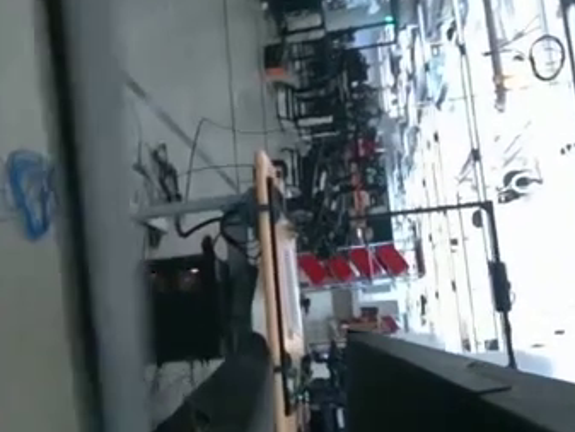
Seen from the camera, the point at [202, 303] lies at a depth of 2.42 meters.
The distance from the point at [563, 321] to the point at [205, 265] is 2.34 meters.
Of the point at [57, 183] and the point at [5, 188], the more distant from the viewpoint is the point at [57, 183].
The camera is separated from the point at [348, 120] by 4.04 meters.
